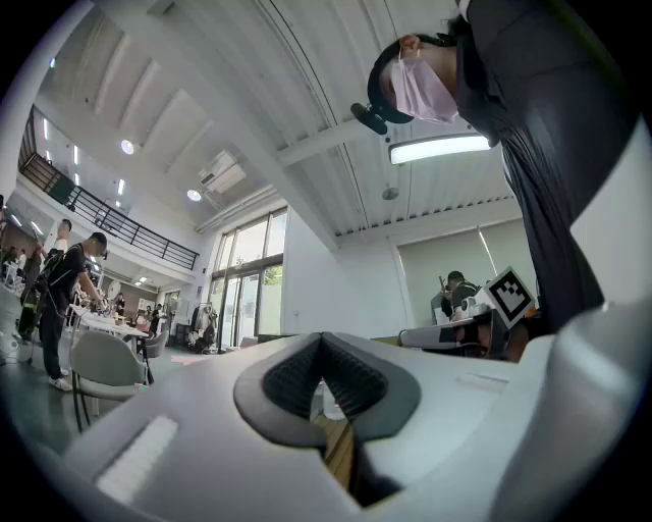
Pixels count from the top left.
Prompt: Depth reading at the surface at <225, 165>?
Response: 3.7m

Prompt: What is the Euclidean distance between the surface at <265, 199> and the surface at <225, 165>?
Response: 1.6m

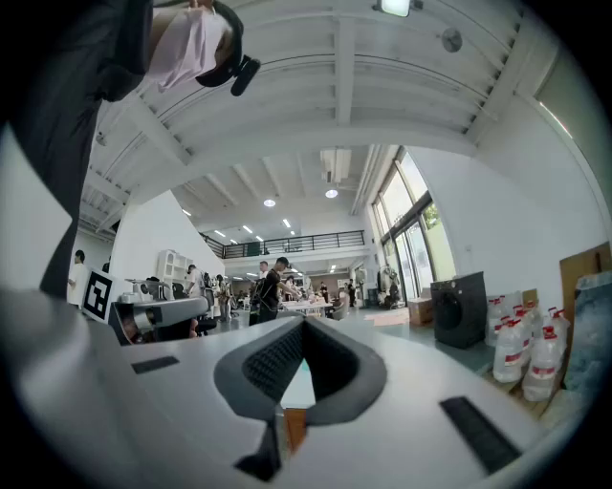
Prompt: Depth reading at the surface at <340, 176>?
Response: 5.4m

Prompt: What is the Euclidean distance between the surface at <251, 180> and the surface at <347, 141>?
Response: 5.5m

